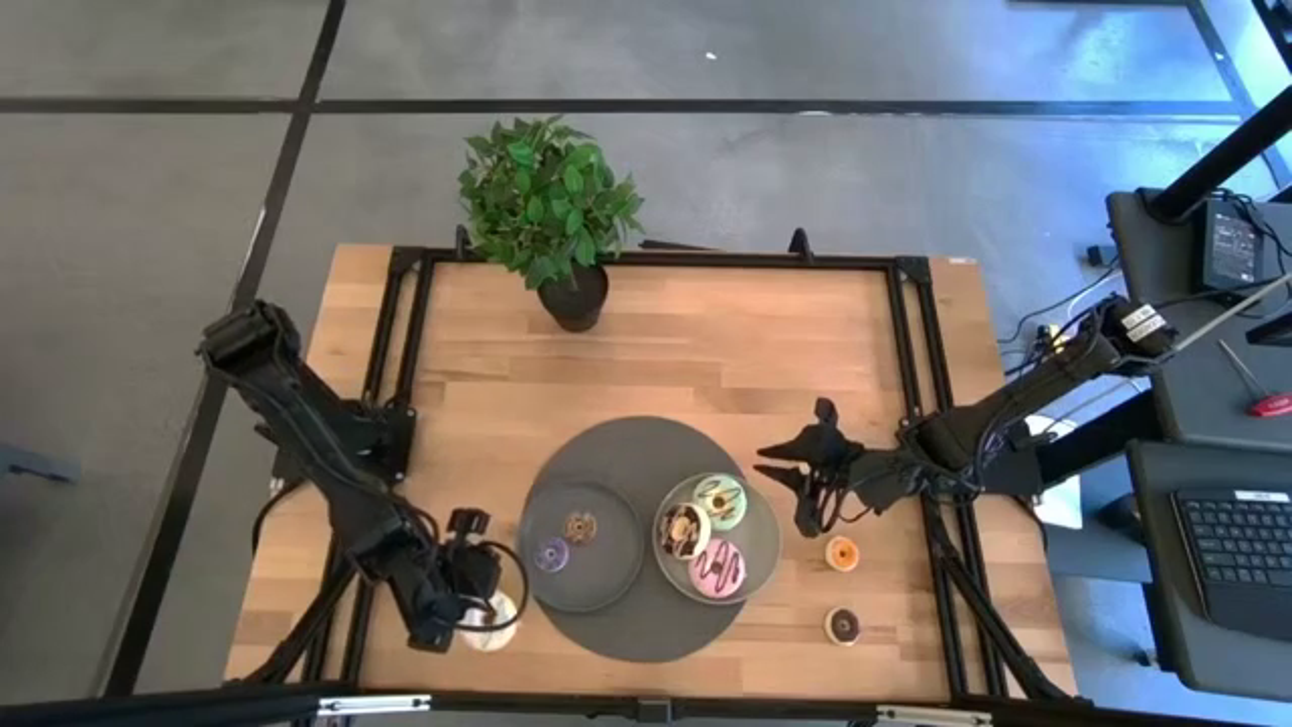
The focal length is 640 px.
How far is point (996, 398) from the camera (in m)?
0.743
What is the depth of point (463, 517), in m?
0.870
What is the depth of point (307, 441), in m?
0.673
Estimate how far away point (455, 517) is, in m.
0.875
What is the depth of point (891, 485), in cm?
71.1
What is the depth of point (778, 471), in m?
0.859
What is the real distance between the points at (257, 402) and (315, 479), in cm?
9.8
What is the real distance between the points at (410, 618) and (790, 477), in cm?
48.1
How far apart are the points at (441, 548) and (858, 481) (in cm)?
51.0
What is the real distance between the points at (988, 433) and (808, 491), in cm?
22.4
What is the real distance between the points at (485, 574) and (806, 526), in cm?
39.9
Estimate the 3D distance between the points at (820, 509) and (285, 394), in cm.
63.1
